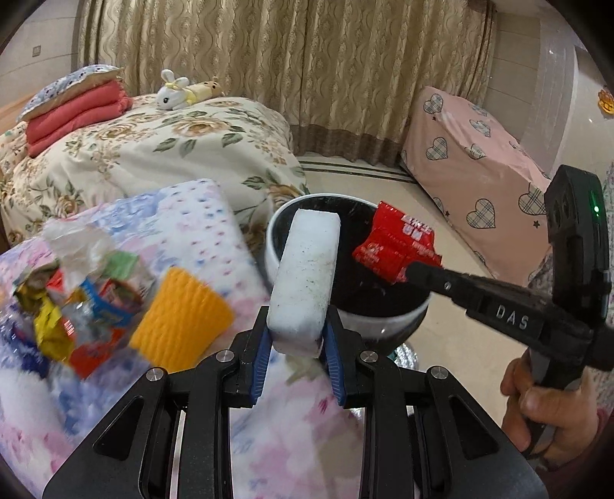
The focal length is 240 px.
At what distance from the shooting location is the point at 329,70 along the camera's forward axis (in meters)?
1.317

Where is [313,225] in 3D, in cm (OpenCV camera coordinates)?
(1.0, -1.5, 13.4)

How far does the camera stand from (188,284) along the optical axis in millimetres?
162

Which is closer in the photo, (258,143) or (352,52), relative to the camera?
(258,143)

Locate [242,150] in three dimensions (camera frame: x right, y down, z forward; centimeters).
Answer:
(-14.6, -27.7, 59.5)

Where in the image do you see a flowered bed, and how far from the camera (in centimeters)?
(154, 154), 56.1 centimeters

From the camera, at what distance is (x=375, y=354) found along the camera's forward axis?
7.7 cm

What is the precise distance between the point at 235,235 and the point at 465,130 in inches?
63.64

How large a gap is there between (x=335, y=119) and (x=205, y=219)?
5.462 ft

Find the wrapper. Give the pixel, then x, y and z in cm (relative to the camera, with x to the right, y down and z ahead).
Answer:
(399, 246), at (8.3, -0.5, 17.7)

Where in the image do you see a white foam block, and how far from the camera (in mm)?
(305, 280), 111 mm

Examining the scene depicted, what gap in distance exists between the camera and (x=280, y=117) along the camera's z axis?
3.956 ft

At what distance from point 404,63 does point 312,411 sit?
2047 millimetres

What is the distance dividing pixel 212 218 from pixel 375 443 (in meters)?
0.313

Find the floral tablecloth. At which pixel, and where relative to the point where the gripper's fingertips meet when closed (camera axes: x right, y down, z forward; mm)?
[299,434], offset (3, 101, 9)

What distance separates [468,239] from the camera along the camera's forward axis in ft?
3.890

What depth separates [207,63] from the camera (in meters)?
1.171

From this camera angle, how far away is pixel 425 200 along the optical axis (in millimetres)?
1539

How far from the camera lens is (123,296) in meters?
0.175

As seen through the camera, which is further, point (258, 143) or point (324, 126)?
point (324, 126)

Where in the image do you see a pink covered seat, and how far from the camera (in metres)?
(472, 184), 1.090 metres

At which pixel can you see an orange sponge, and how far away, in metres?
(180, 319), 0.151 metres

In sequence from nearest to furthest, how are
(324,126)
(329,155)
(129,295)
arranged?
(129,295), (324,126), (329,155)
